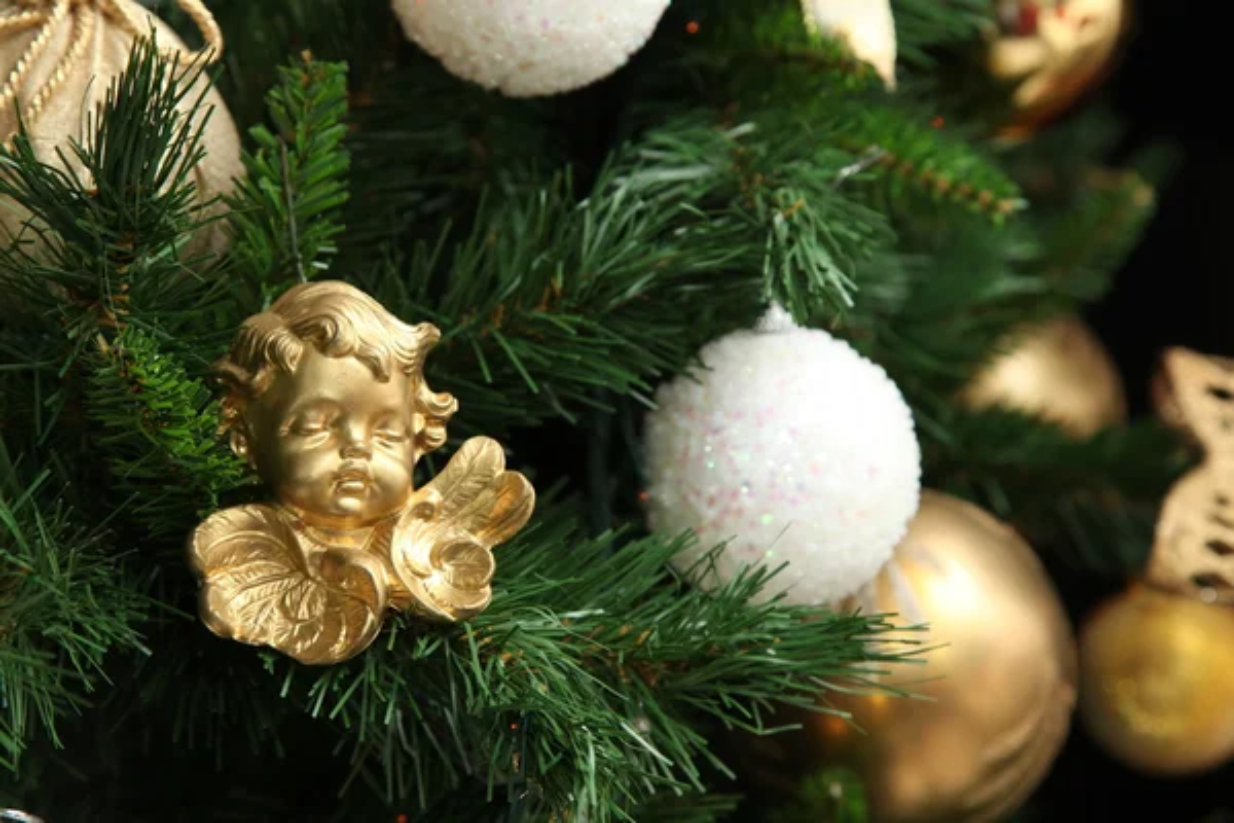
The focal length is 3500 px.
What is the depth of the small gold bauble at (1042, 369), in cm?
124.9
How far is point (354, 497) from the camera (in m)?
0.89
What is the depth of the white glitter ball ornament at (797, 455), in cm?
96.9
